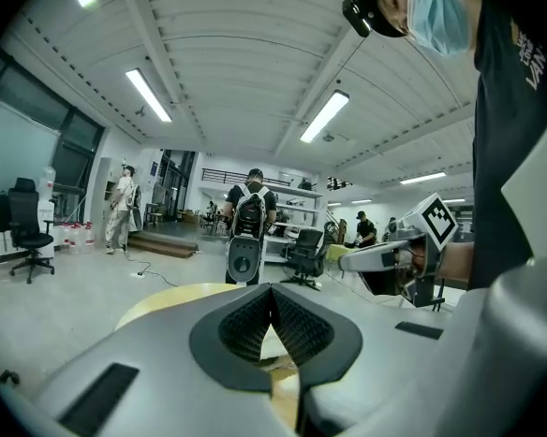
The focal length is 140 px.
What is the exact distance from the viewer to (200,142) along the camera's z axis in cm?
314.8

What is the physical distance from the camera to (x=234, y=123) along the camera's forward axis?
258.3cm

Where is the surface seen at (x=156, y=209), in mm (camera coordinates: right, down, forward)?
(-3755, -297, 3781)

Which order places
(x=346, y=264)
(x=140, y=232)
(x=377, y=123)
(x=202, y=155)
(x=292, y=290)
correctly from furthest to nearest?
(x=202, y=155) > (x=140, y=232) > (x=377, y=123) > (x=346, y=264) > (x=292, y=290)

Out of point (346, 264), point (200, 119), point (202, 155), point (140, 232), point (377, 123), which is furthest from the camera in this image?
point (202, 155)

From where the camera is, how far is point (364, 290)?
2262mm

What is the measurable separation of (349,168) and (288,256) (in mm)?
3108

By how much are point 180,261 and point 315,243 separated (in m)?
2.682

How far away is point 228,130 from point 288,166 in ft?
6.330

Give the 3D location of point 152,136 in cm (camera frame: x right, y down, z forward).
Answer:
(-332.9, -228.4, 282.5)

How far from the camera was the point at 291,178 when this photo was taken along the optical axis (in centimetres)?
465.2

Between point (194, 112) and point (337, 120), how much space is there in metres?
2.753

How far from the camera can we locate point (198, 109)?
2.108 meters

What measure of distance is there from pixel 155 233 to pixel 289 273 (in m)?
3.613

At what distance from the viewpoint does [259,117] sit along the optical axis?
7.775 ft

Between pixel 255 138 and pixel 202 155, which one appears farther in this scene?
pixel 202 155

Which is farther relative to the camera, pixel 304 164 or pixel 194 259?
pixel 304 164

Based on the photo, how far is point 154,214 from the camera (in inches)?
139.40

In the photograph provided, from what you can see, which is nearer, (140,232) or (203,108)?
(203,108)

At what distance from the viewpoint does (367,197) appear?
4887mm

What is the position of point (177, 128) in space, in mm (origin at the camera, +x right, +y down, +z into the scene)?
(-2252, -2133, 2609)

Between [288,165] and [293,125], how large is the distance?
1.609 meters

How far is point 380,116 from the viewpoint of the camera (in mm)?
1755
